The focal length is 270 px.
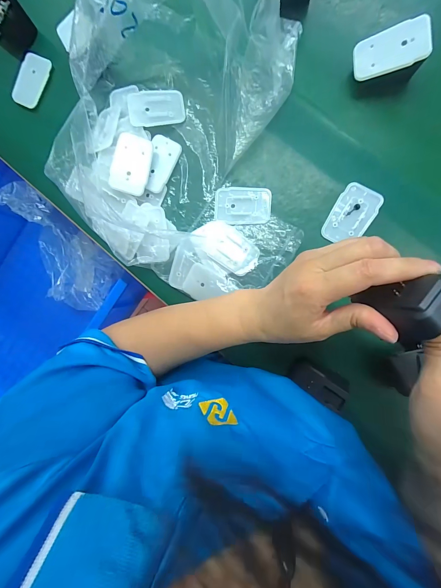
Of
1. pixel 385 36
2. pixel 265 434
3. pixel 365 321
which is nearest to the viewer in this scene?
pixel 365 321

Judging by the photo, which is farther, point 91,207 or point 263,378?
point 91,207

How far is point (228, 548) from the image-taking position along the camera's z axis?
141mm

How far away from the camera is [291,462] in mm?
196

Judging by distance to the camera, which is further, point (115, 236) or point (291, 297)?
point (115, 236)

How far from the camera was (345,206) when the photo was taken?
1.030 ft

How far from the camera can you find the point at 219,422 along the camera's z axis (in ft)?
0.641

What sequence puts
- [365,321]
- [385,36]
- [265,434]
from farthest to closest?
[385,36] > [265,434] > [365,321]

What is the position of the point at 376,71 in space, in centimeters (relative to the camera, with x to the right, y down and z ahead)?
(16.7, -23.9, 28.9)

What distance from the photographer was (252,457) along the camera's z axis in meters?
0.184

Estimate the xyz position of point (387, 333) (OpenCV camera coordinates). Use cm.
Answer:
(10.8, 2.5, 17.3)

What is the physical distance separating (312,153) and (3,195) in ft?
1.839

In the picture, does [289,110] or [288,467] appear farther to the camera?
[289,110]

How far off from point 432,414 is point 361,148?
287 millimetres

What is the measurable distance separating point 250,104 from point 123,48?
0.159 m

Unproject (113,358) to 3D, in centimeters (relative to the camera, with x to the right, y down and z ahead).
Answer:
(-10.4, 6.2, 26.2)

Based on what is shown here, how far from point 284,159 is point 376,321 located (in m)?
0.239

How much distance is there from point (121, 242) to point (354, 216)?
0.934 feet

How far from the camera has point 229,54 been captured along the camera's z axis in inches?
11.73

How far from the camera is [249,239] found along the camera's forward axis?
33.1 centimetres

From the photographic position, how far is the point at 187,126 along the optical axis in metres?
0.345

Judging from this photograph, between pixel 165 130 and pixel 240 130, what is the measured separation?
9.7 cm

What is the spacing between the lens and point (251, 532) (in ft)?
0.492
